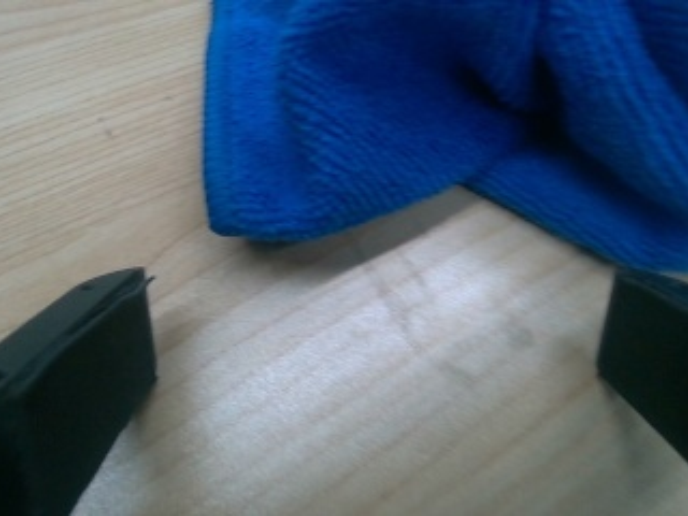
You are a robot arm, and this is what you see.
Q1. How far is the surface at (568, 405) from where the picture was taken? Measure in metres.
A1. 0.095 m

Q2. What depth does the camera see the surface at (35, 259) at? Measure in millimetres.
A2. 107 mm

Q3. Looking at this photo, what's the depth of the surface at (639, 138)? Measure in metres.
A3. 0.091 m

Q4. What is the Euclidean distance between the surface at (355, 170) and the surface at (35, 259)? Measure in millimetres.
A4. 78 mm

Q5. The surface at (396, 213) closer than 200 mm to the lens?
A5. Yes

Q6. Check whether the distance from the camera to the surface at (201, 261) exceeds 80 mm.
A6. Yes

